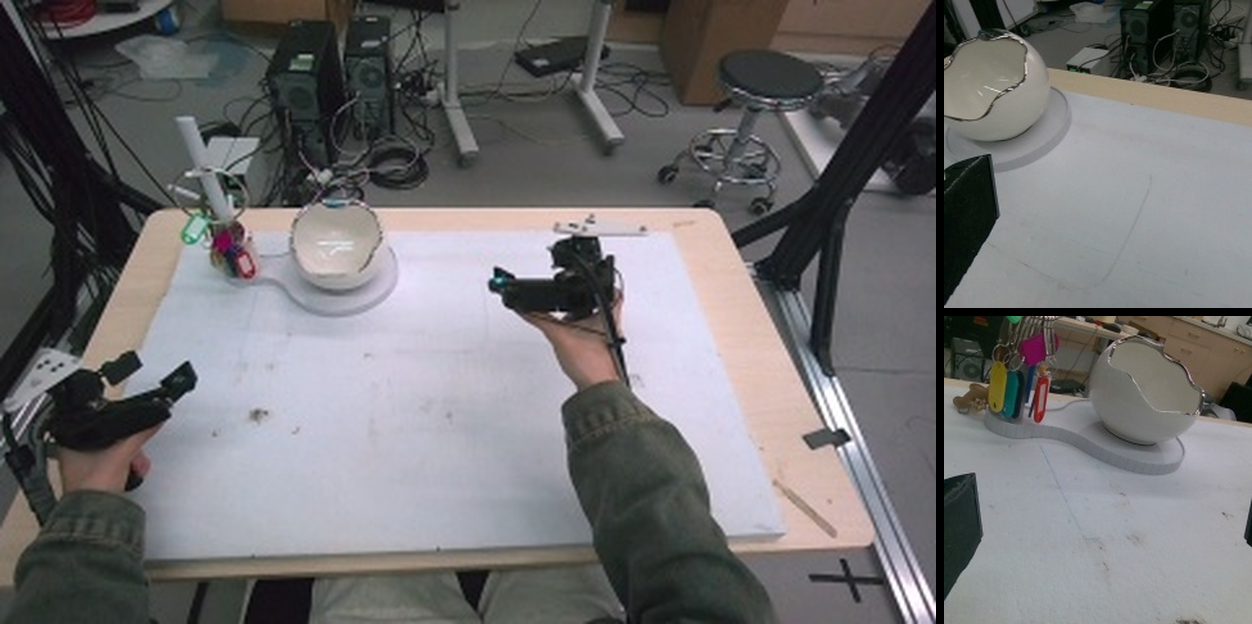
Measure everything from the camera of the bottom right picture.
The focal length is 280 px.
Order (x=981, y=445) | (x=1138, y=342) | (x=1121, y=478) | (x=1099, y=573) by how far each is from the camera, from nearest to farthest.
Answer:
(x=1099, y=573) < (x=981, y=445) < (x=1121, y=478) < (x=1138, y=342)

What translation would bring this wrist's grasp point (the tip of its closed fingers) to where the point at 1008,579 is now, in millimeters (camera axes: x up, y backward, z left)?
(-57, -47, 57)

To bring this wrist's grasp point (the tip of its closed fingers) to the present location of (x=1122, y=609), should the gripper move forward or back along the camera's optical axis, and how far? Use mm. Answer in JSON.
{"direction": "forward", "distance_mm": 55}

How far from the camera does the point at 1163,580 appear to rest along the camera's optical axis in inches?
7.75

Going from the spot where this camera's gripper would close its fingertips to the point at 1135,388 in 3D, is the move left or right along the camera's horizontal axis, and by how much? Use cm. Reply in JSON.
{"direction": "right", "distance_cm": 3.3}

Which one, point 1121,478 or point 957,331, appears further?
point 957,331

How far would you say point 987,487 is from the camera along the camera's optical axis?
21.7 cm

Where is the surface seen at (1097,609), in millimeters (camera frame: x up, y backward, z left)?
(-82, -163, 0)

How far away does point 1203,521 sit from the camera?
0.274 m

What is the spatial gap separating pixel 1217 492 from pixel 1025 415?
0.240 m

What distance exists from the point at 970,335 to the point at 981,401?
2412 mm

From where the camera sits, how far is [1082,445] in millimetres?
311

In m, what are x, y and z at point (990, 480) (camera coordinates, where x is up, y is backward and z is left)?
(-0.009, -0.224, 0.088)

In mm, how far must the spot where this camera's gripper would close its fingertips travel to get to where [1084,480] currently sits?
154

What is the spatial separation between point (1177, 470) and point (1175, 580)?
0.563ft

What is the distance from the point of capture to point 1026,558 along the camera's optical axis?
0.176 metres

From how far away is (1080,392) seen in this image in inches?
91.95

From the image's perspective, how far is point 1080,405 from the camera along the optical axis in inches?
15.45

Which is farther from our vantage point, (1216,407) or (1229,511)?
(1216,407)

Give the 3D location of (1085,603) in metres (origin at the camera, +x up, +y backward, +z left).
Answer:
(-0.079, -0.164, 0.007)

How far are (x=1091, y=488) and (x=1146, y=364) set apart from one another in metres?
0.197

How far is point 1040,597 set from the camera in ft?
0.517

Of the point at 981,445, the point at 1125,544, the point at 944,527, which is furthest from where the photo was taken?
the point at 981,445

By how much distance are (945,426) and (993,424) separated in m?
0.045

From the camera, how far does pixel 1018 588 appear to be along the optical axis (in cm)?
15.8

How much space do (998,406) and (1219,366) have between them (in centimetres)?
314.2

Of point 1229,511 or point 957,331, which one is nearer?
point 1229,511
